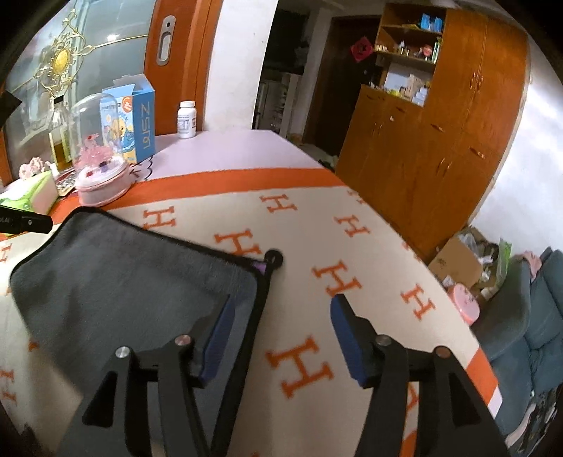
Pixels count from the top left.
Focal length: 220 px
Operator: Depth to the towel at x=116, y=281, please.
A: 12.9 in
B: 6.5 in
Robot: B: 6.5 in
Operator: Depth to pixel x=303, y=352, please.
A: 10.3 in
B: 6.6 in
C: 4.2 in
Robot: B: 6.6 in
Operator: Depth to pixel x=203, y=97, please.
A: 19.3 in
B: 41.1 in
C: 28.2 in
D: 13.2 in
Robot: A: 19.3 in
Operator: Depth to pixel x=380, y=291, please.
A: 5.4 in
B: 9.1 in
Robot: B: 9.1 in
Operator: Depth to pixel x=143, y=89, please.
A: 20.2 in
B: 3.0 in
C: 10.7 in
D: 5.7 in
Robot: C: 10.7 in
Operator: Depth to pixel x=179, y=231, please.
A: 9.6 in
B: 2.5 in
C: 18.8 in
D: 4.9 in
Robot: A: 9.6 in
